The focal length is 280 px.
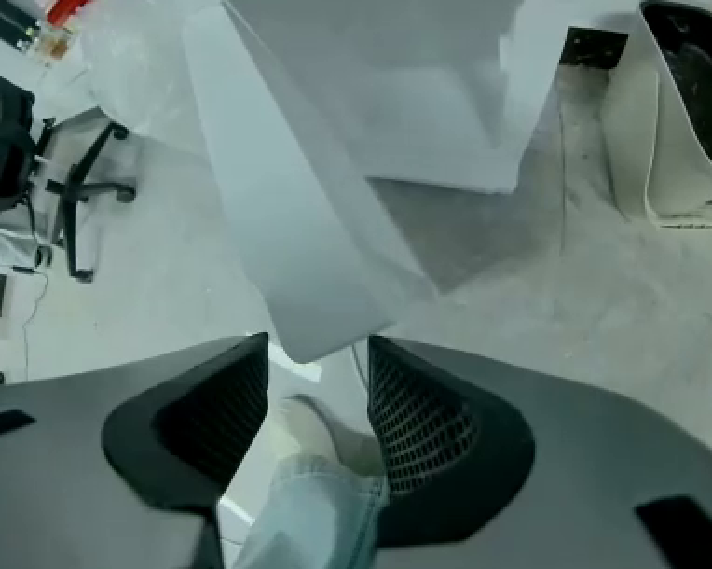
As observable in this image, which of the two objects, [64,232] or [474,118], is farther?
[64,232]

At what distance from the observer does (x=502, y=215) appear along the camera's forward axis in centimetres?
42.5

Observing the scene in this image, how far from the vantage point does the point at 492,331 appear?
16.89 inches

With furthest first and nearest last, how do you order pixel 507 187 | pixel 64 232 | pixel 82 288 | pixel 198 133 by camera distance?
pixel 82 288 > pixel 64 232 > pixel 507 187 > pixel 198 133

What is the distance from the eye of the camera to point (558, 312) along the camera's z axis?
0.40 m

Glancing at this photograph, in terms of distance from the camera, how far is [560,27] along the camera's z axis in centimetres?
13.2

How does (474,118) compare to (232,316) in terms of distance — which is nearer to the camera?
(474,118)

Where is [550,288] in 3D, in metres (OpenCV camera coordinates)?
(0.295, 0.020, 0.402)

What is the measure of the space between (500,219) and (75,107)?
205.1 cm

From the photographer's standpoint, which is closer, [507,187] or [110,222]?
[507,187]

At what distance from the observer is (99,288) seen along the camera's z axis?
0.80 m

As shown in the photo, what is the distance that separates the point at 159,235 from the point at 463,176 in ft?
2.60

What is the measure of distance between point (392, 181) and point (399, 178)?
4.0 centimetres

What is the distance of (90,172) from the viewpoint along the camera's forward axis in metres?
0.95

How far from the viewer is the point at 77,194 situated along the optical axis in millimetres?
732

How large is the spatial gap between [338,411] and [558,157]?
0.57m

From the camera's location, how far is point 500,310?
0.43 metres

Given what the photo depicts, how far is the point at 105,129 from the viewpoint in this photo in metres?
0.76

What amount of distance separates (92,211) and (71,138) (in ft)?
3.58

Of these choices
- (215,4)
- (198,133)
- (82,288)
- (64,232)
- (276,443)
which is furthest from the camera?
(82,288)

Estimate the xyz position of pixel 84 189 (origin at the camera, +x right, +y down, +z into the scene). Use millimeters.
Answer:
(-988, -280, 719)

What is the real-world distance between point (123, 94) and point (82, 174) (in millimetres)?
1009

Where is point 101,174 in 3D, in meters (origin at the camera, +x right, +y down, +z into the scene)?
(-1.134, -0.418, 0.897)
